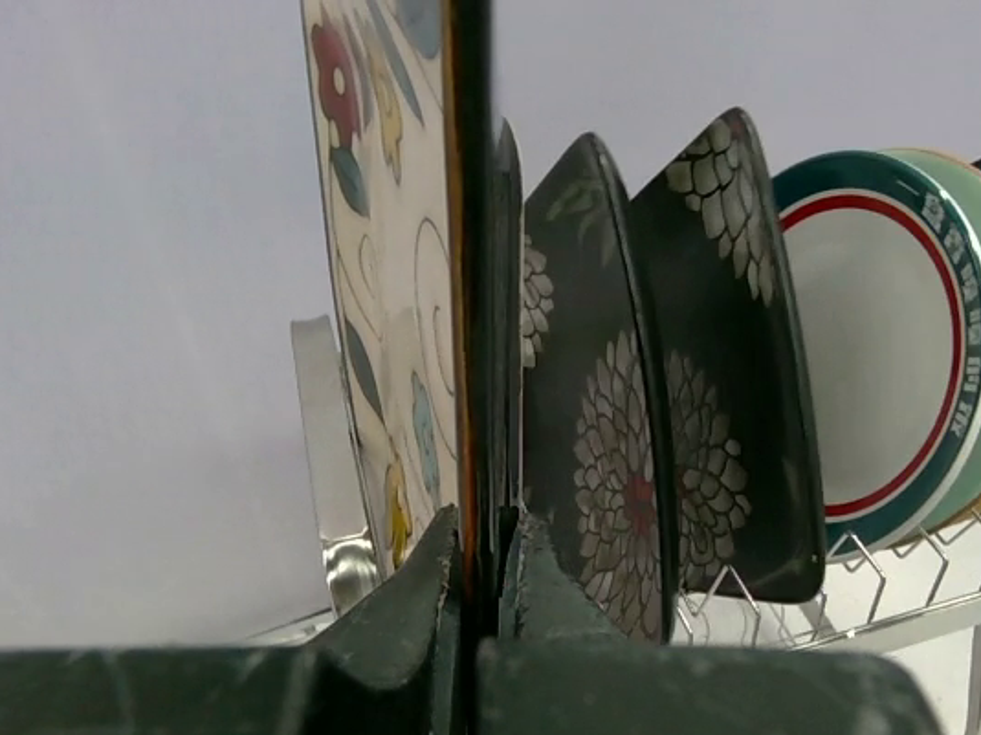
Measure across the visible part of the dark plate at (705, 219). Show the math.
True size ≈ 19.1 cm
Opposite edges: (697, 137), (761, 598)
Size in pixels = √((761 − 697)² + (598 − 137)²) = 465 px
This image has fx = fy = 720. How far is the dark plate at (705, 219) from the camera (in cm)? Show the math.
Depth = focal length × true size ÷ size in pixels = 720 × 19.1 ÷ 465 = 29.6 cm
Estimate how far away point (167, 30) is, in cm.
36.2
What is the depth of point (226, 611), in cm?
67.0
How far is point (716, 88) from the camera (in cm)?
50.0
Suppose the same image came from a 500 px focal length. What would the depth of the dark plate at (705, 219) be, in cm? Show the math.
Depth = focal length × true size ÷ size in pixels = 500 × 19.1 ÷ 465 = 20.5 cm
